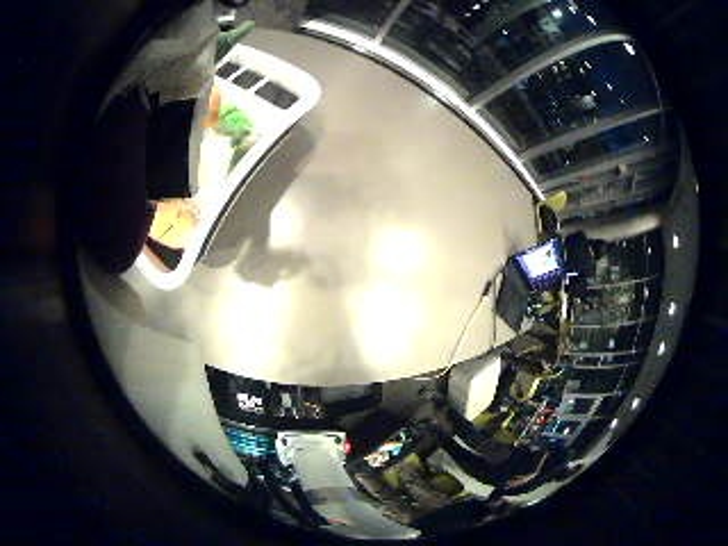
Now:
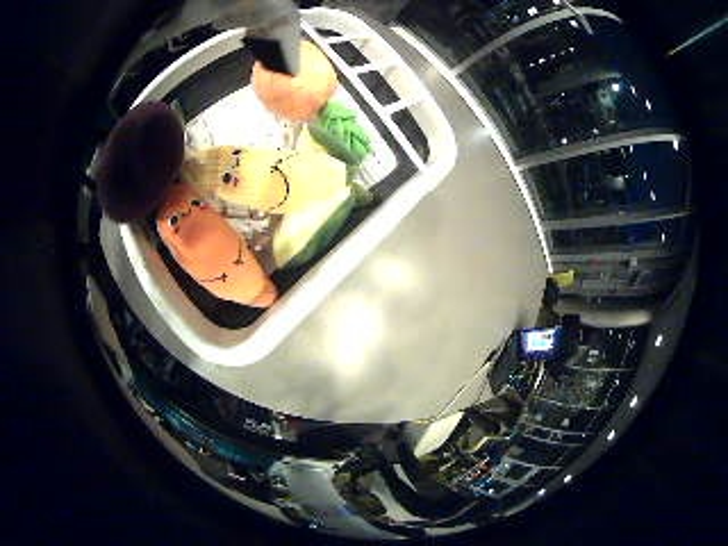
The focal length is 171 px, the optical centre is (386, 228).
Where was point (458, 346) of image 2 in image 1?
[437, 282]
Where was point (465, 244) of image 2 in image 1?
[401, 177]
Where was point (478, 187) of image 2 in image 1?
[403, 125]
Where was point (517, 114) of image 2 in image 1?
[459, 60]
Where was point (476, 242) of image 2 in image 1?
[416, 173]
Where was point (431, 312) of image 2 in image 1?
[382, 248]
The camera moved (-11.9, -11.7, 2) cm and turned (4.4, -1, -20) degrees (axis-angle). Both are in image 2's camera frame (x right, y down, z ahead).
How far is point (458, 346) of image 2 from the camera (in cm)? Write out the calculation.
Match in image 1: (437, 282)
Lens distortion: too large to triangulate
Estimated depth ≈ 38.8 cm
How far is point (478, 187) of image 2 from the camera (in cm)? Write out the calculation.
Match in image 1: (403, 125)
Lens distortion: too large to triangulate
Estimated depth ≈ 46.7 cm
